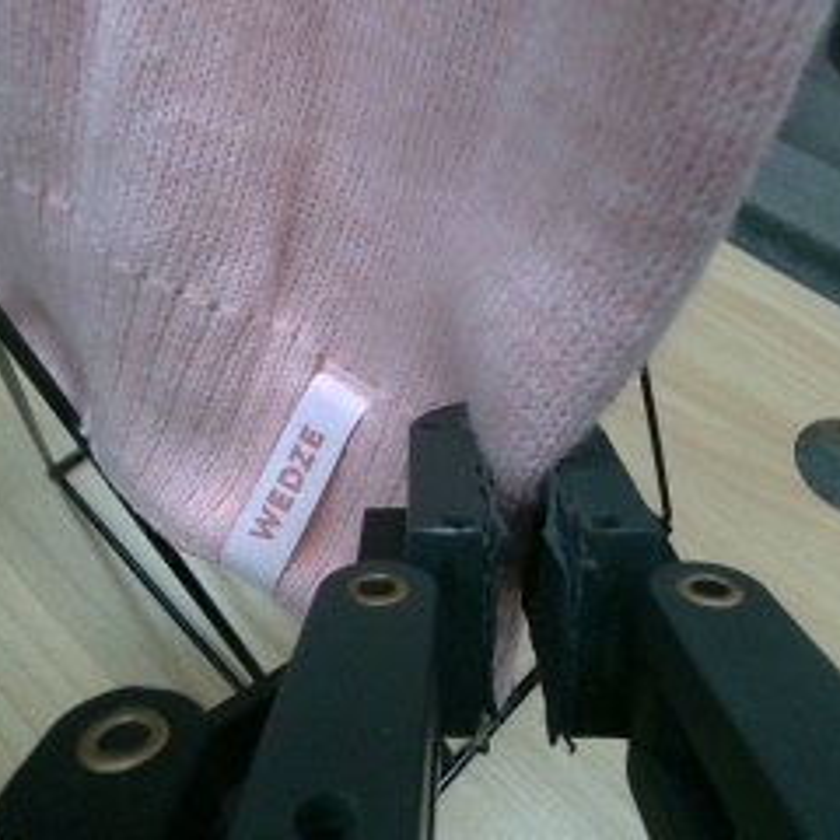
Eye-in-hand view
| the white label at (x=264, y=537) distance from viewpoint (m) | 0.14 |
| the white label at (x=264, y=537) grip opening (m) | 0.01 |
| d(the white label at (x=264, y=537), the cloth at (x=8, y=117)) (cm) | 8 |
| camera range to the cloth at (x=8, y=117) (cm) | 11 |
